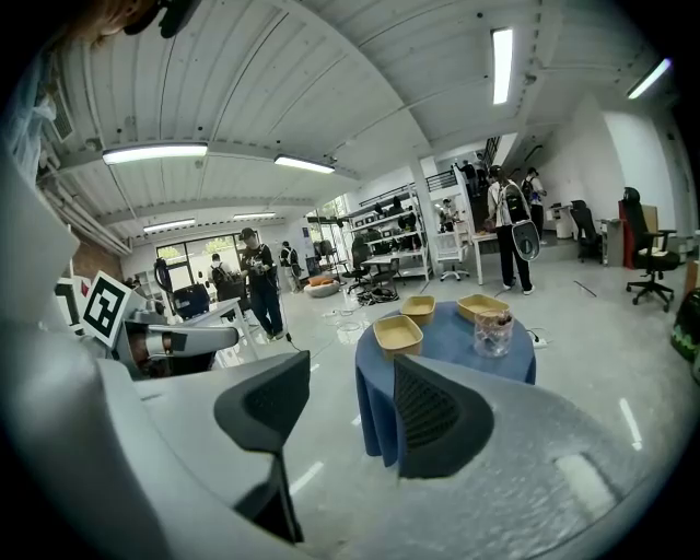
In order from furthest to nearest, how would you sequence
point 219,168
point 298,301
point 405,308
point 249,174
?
point 298,301 > point 249,174 > point 219,168 > point 405,308

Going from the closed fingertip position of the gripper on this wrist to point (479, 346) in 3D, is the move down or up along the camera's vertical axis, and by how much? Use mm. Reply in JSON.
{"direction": "down", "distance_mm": 115}

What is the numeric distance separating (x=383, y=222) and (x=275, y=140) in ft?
8.455

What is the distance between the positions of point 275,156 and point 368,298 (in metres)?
2.774

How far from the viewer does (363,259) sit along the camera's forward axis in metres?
3.650

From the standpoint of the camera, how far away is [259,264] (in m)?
1.951

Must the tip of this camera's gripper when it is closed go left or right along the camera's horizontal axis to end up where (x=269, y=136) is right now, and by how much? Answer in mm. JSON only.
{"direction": "left", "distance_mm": 1129}

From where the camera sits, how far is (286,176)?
3.096 meters

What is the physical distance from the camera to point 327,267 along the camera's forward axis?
578.2 cm

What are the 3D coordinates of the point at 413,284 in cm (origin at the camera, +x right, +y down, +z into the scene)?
(124.6, 23.1, 308.5)

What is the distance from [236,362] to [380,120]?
3.894 m

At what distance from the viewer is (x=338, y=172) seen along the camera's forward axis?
3.338 metres

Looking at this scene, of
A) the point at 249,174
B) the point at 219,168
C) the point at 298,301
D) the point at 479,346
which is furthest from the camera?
the point at 298,301

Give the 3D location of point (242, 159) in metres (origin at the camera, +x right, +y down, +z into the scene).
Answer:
(-1.717, -1.820, 2.055)

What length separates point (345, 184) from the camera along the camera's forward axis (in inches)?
165.54

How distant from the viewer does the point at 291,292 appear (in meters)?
5.215

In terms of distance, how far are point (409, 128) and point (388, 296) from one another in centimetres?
296.4

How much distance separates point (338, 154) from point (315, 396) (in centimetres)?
365.9

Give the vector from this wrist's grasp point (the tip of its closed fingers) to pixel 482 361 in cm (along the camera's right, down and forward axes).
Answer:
(29.8, 14.1, 17.2)

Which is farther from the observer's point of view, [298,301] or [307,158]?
[298,301]

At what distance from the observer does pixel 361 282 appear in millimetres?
3729

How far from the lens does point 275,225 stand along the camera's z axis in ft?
18.289

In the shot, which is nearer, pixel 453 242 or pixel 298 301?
pixel 453 242

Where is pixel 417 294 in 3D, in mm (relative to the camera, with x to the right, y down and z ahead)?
(1087, 351, 2544)

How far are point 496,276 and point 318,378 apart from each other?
3.011 metres

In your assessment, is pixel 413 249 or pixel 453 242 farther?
pixel 413 249

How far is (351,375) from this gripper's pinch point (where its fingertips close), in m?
1.336
